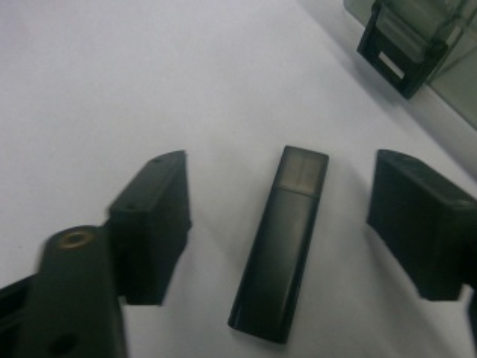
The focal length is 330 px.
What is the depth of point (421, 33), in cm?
9.7
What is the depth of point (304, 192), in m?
0.106
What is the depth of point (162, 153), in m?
0.124
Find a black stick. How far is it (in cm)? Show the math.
Position in the image: (281, 246)
Edge pixels: (255, 336), (314, 151)
Apparent size = sqrt((314 - 255)^2 + (336 - 151)^2) = 194 px
Real size: about 6.0 cm
Depth = focal length * real size / apparent size = 330 * 6.0 / 194 = 10.2 cm
